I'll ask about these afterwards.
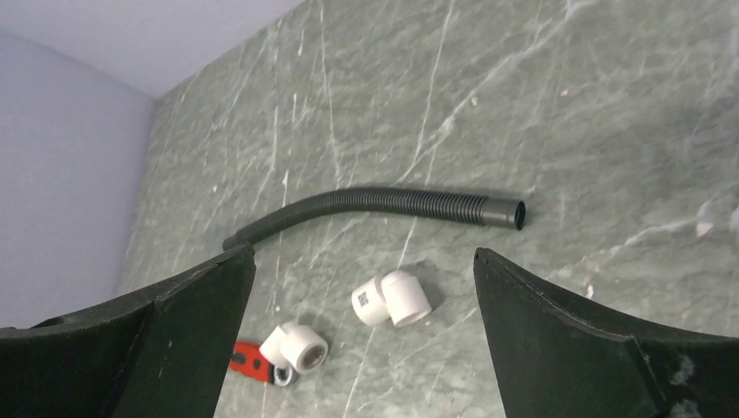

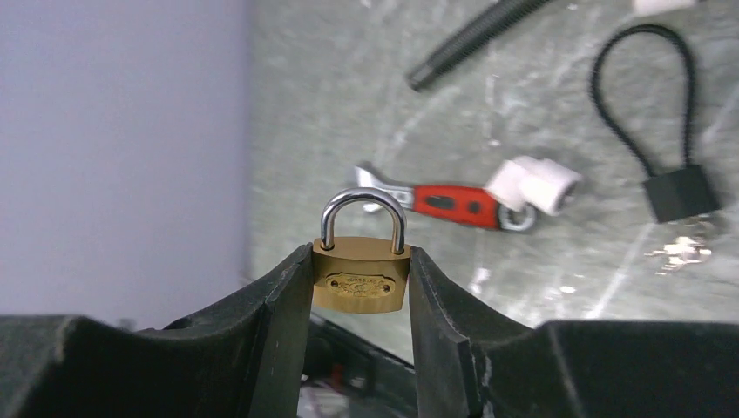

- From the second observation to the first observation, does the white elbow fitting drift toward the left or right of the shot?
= left
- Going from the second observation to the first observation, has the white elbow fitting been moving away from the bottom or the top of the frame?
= the top
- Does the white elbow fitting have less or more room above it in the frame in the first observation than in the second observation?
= more
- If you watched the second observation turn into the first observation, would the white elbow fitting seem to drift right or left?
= left
